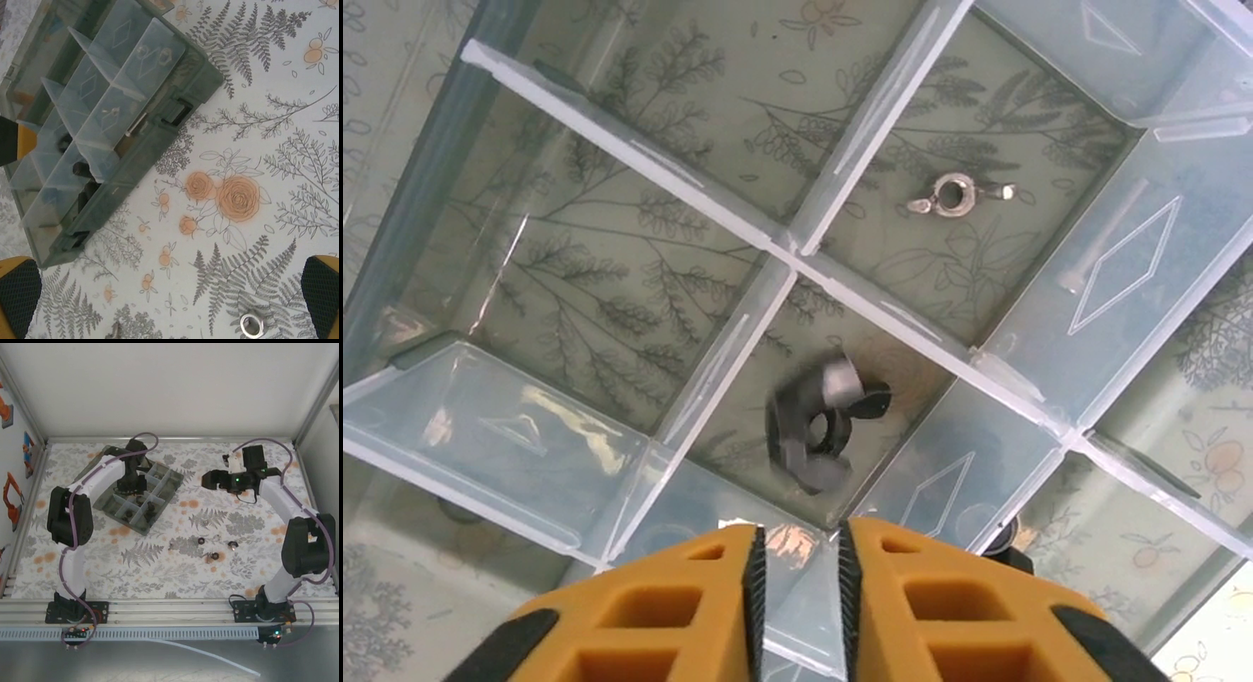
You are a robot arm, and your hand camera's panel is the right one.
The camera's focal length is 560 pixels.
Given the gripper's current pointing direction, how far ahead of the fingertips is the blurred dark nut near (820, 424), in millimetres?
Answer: 71 mm.
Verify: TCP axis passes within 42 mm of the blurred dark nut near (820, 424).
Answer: Yep.
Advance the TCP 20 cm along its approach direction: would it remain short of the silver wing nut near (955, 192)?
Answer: Nope.
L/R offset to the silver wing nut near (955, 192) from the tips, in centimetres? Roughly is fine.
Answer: Right 4 cm.
